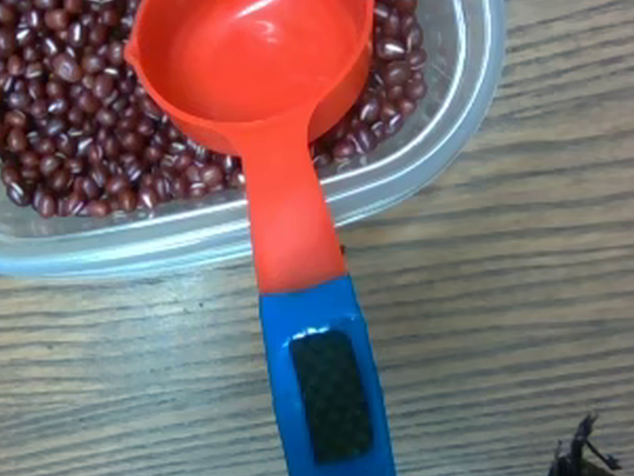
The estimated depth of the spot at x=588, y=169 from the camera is 235 mm.
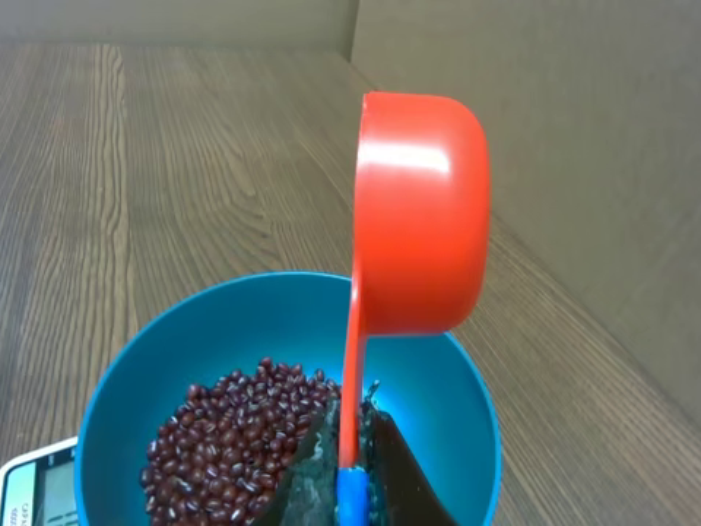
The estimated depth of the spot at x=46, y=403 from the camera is 295 mm.
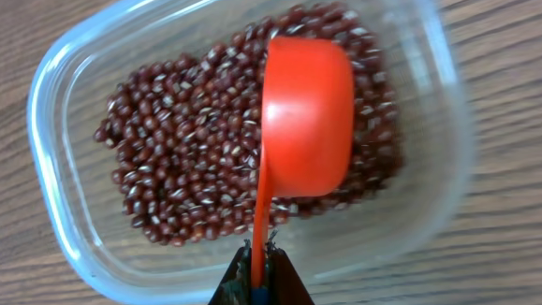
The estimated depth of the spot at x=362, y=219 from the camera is 170 mm.
